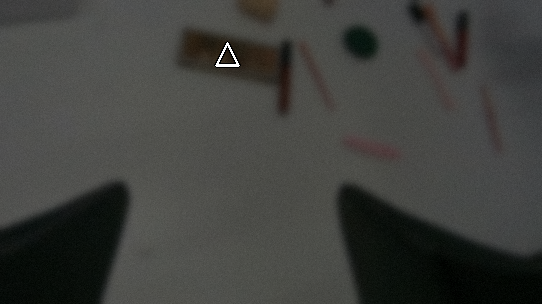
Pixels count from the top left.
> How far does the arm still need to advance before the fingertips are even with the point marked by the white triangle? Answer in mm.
293 mm
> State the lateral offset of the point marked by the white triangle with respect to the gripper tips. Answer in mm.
19 mm left
